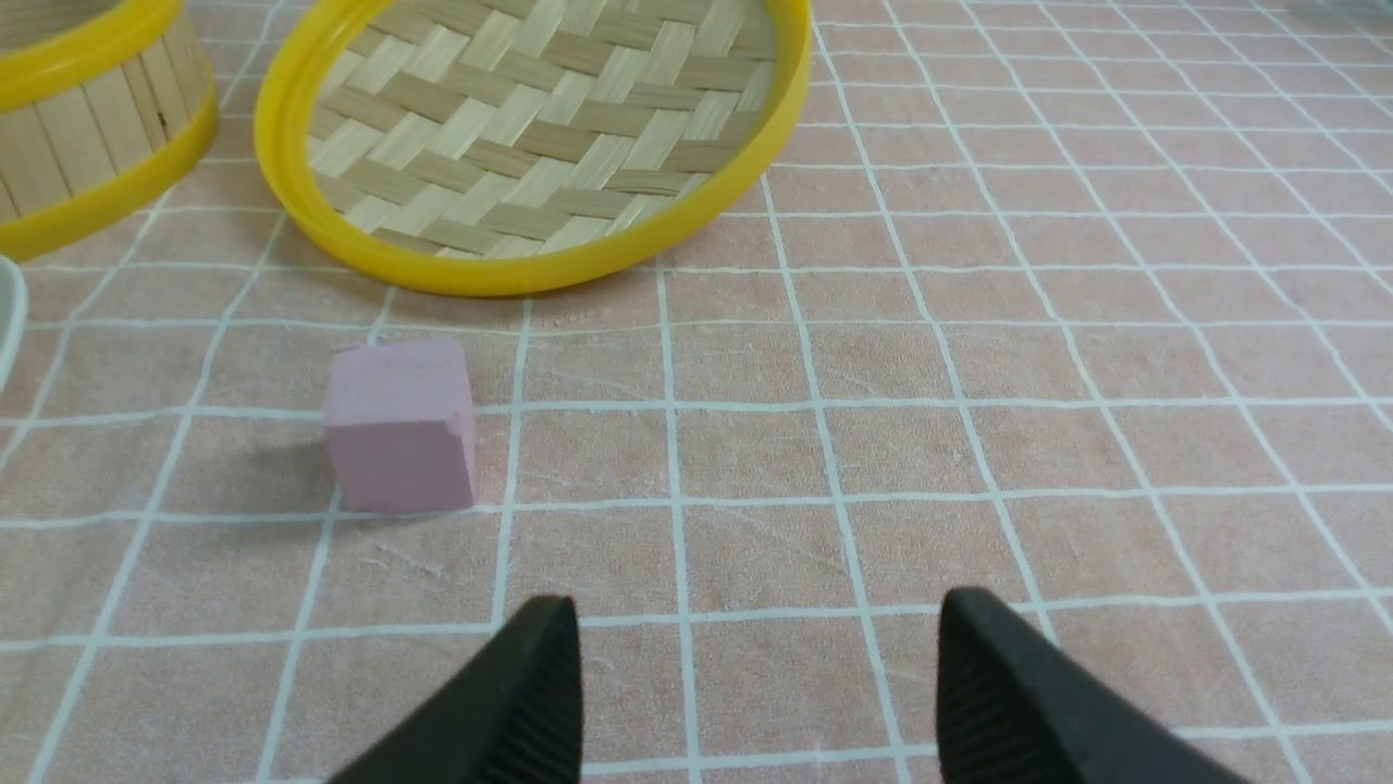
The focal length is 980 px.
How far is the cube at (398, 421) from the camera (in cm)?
27.3
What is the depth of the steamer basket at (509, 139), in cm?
38.1
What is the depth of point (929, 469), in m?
0.298
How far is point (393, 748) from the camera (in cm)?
8.3
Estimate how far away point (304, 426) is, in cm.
30.0
